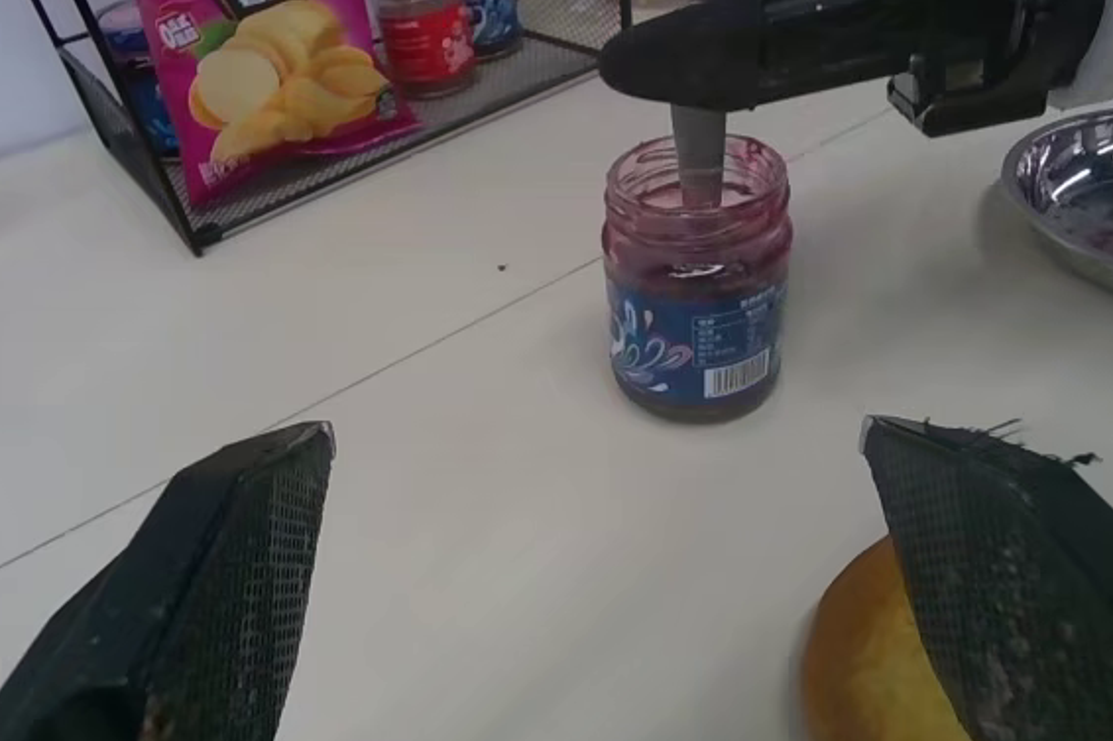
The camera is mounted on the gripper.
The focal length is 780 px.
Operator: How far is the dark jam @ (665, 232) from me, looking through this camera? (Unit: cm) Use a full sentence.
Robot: The dark jam @ (665, 232) lies at roughly 21.8 centimetres from the camera.
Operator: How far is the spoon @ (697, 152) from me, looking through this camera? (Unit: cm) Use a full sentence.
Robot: The spoon @ (697, 152) lies at roughly 22.9 centimetres from the camera.
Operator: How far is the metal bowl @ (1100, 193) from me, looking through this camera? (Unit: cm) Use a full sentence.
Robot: The metal bowl @ (1100, 193) lies at roughly 32.0 centimetres from the camera.
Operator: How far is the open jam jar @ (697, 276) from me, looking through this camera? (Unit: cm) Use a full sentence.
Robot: The open jam jar @ (697, 276) lies at roughly 22.2 centimetres from the camera.
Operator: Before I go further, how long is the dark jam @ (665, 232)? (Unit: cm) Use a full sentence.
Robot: Based on the photo, the length of the dark jam @ (665, 232) is estimated at 8.1 centimetres.
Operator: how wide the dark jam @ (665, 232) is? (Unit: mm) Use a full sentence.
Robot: To grasp the dark jam @ (665, 232), the gripper must open about 53 millimetres.
